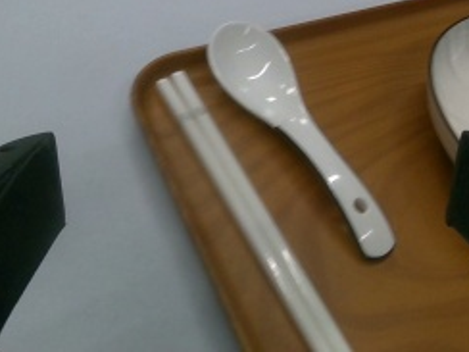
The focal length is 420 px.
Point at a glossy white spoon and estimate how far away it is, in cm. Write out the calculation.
Pixel: (295, 122)
Edge pixels: (220, 27), (393, 243)
Span in the image = sqrt((393 - 220)**2 + (243 - 27)**2) = 277 px
True span ~ 13.4 cm
Distance = focal length * true span / span in the image = 420 * 13.4 / 277 = 20.3 cm
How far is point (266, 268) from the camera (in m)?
0.158
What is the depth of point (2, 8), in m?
0.263
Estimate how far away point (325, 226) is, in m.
0.175
